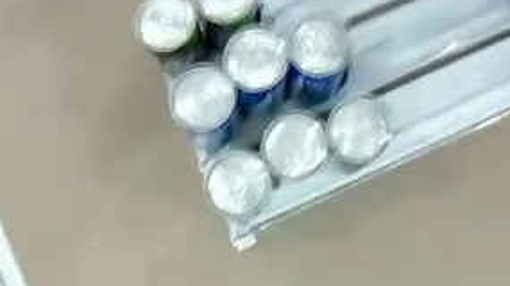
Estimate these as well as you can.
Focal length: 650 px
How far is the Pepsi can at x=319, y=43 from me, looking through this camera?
It's about 501 millimeters away.
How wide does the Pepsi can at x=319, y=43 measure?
That'd be about 47 millimeters.
